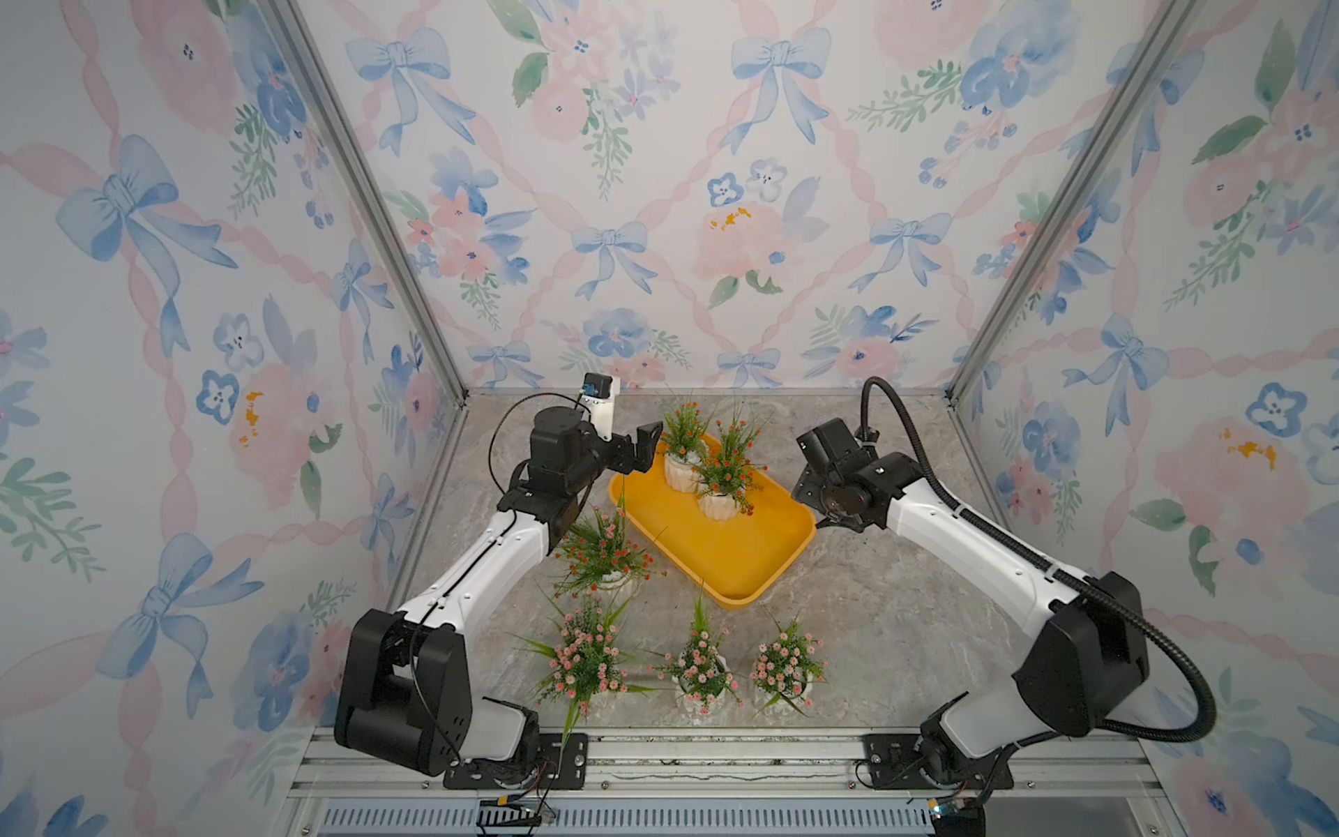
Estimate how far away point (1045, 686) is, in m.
0.464
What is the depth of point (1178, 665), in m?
0.393
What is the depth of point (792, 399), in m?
1.221
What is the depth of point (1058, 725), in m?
0.463
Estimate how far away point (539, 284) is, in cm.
104.7
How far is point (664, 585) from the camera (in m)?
0.930
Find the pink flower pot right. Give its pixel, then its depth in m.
(782, 674), 0.691 m
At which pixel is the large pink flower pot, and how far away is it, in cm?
(587, 661), 69.3 cm
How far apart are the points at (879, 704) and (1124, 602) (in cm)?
46.2
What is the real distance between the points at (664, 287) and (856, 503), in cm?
63.9
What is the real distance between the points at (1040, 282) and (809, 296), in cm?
42.7
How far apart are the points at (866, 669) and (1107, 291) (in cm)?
71.8
